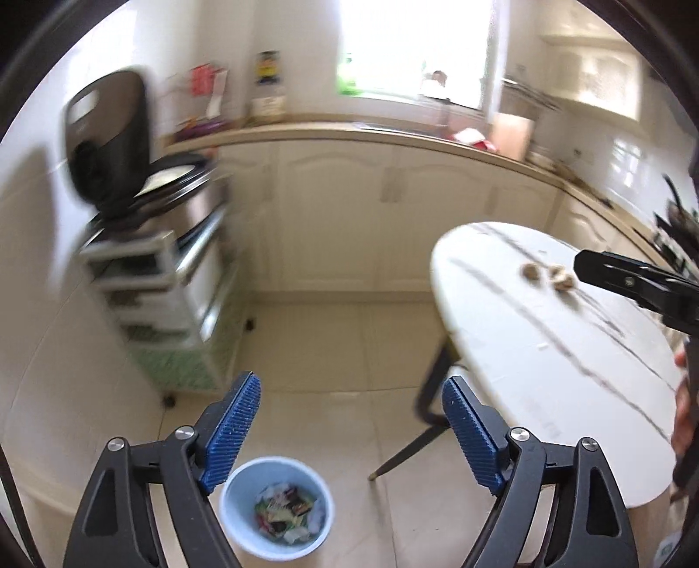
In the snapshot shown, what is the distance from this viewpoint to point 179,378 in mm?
842

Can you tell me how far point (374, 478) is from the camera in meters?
0.749

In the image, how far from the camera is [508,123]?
107.5cm

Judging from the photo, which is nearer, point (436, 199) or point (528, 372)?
point (528, 372)

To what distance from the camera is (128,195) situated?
482mm

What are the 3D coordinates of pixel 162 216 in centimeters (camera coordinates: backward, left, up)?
(-54.5, 47.2, 21.9)

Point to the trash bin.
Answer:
(276, 507)

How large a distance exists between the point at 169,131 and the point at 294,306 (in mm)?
1021

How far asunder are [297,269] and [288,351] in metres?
0.400

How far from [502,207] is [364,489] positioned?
130.2 centimetres

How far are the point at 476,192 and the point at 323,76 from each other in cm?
105.6

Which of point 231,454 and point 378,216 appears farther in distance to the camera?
point 378,216

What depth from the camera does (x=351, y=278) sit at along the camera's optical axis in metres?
1.358

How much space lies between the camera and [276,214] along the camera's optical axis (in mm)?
1113

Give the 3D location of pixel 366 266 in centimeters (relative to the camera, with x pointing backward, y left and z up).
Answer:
(-131.3, -6.7, 18.2)

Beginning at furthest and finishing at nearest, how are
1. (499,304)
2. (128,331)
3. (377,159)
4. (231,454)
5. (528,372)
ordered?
(377,159), (128,331), (499,304), (528,372), (231,454)

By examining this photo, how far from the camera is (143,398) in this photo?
732 millimetres

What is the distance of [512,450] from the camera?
0.221 feet
